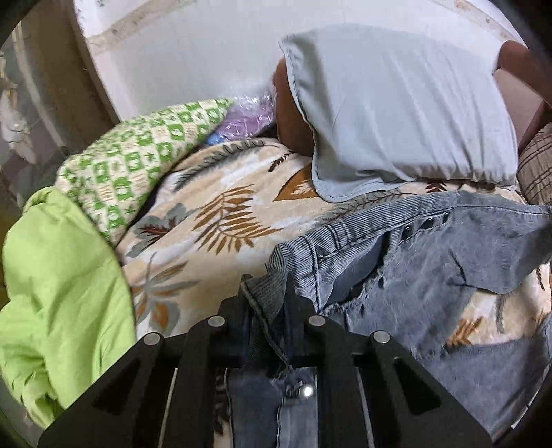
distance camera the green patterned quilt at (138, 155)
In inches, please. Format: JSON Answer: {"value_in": 14}
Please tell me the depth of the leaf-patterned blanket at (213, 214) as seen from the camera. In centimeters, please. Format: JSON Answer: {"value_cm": 37}
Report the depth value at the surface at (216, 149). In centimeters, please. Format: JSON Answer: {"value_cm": 45}
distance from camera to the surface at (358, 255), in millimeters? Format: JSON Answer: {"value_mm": 128}
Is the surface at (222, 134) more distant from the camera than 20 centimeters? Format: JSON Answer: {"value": true}
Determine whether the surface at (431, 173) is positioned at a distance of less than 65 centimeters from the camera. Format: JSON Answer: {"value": true}
